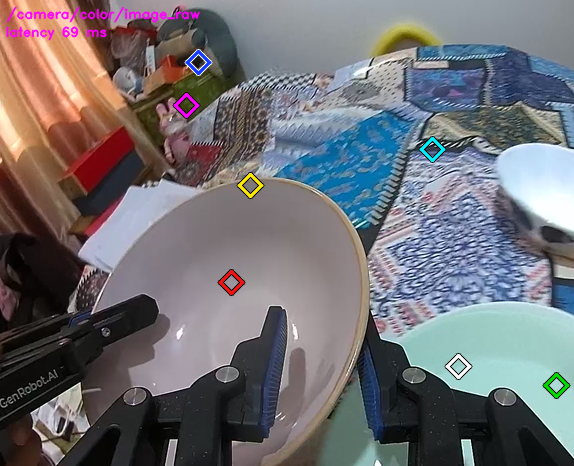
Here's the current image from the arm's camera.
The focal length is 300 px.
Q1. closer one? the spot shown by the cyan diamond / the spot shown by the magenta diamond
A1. The spot shown by the cyan diamond.

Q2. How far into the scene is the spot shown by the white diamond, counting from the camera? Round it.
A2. 0.15 m.

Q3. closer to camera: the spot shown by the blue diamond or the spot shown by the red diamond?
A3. The spot shown by the red diamond.

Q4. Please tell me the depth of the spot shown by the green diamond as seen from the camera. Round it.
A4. 0.11 m.

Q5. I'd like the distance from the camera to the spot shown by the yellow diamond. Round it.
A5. 0.17 m.

